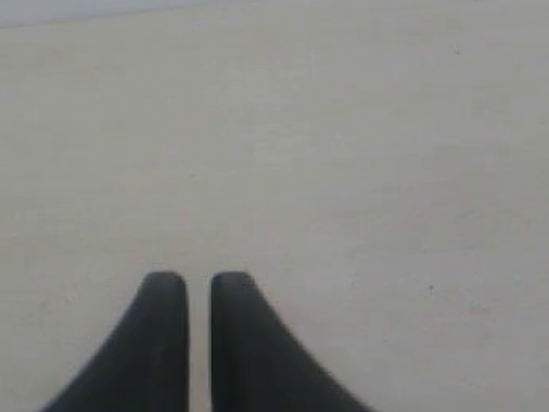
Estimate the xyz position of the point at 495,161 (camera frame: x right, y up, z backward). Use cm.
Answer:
(12.7, 2.7, -47.2)

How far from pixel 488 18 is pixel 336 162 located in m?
0.224

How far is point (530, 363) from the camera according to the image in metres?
0.358

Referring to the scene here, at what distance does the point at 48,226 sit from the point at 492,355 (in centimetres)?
23.1

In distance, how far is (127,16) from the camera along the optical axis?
59.7 centimetres

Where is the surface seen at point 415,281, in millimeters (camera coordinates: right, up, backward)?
(68, -36, -395)

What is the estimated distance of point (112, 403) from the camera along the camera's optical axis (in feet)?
0.258

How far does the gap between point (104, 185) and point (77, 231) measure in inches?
1.61

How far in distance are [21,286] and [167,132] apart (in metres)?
0.146

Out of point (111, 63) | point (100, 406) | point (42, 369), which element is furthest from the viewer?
point (111, 63)

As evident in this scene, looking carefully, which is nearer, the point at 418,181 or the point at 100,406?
the point at 100,406

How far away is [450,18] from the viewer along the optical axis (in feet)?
2.001

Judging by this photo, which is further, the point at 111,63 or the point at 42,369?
the point at 111,63

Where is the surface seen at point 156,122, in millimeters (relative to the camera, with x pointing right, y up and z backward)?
(-76, 53, -497)

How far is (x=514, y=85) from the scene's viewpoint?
0.537m

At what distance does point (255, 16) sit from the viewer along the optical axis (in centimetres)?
60.7

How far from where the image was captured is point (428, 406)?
34.0 cm

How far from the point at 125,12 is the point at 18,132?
0.508 ft

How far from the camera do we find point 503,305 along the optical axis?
38.4cm

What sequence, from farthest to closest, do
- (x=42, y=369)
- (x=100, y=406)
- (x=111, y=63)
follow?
(x=111, y=63) → (x=42, y=369) → (x=100, y=406)

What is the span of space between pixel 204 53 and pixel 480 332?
29.1cm

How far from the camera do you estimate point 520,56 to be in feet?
1.860

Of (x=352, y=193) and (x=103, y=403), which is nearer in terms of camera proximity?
(x=103, y=403)
